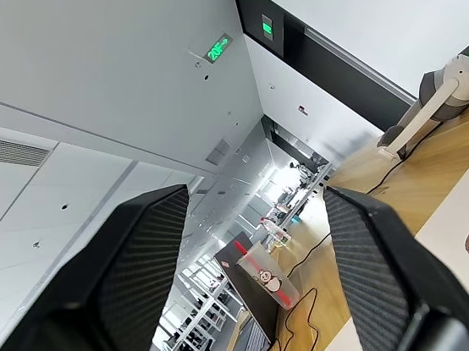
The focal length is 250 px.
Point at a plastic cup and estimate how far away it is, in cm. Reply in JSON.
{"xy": [258, 263], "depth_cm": 65.7}
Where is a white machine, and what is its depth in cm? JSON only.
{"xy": [449, 89], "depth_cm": 55.0}
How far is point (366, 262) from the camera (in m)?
0.068
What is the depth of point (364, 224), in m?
0.068
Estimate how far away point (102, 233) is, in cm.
6.4
